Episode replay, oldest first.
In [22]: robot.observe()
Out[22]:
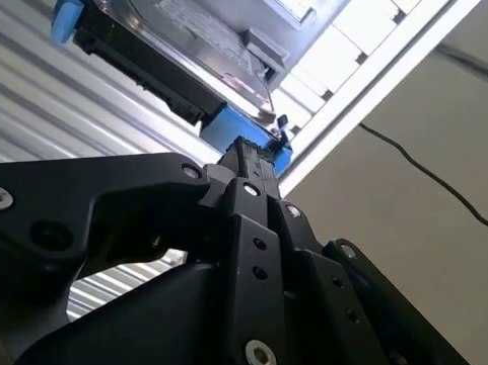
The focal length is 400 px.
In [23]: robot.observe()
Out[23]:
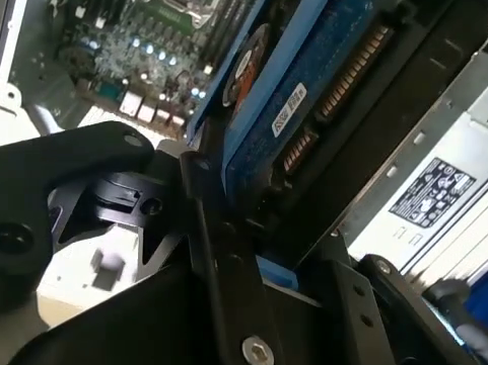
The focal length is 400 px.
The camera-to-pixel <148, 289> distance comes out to 0.074 m.
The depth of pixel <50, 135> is 0.089 m.
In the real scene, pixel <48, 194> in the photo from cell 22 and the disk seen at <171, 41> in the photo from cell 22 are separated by 0.114 m, point to point.
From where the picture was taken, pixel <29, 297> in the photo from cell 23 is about 0.063 m away.
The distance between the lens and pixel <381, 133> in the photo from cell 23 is 0.090 m.
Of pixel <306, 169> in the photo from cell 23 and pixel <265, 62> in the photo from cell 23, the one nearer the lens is pixel <306, 169> in the photo from cell 23.
